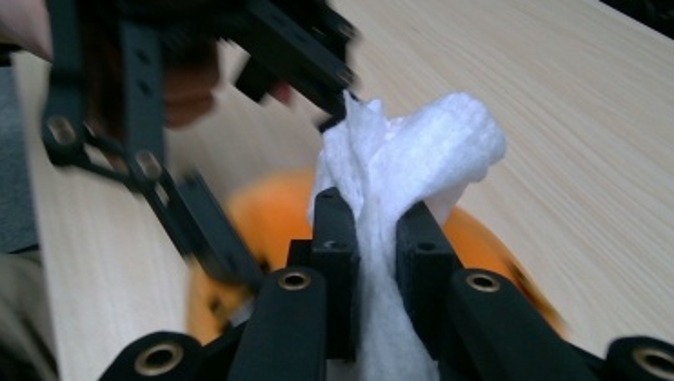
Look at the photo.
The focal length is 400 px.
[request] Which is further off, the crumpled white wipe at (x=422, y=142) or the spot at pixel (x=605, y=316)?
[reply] The more distant is the spot at pixel (x=605, y=316).
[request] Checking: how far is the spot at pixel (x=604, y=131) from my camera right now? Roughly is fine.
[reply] Looks like 13 in.
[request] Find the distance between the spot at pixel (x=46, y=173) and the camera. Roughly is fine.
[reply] Maybe 10 in.
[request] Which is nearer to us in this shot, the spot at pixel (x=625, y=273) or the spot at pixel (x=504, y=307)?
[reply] That would be the spot at pixel (x=504, y=307).
